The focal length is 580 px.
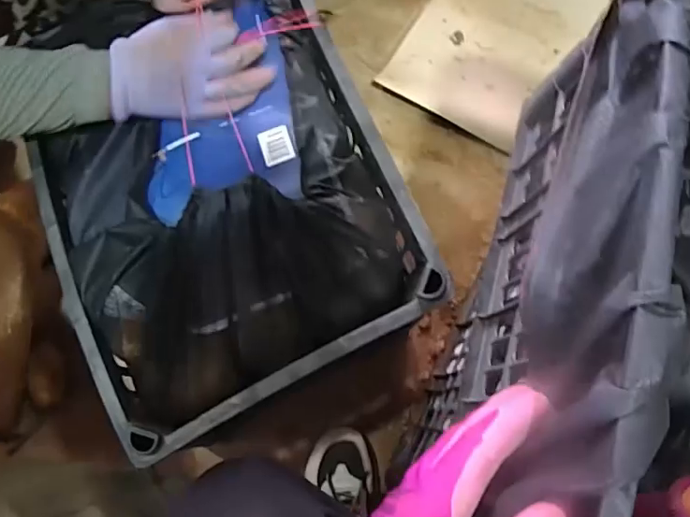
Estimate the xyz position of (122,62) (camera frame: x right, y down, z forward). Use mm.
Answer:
(-211, -181, 474)

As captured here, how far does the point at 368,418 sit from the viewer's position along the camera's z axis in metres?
0.77

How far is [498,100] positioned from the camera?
0.86 m

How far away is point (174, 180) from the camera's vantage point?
555mm

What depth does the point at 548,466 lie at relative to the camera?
23.9 centimetres

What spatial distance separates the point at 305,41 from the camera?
585 mm

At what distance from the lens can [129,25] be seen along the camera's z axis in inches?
19.56

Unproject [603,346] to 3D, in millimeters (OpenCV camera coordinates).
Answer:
(119, 39, 245)

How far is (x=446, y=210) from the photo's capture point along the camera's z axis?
0.82 metres

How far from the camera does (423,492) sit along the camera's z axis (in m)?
0.24

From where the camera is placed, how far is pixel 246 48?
51.8cm
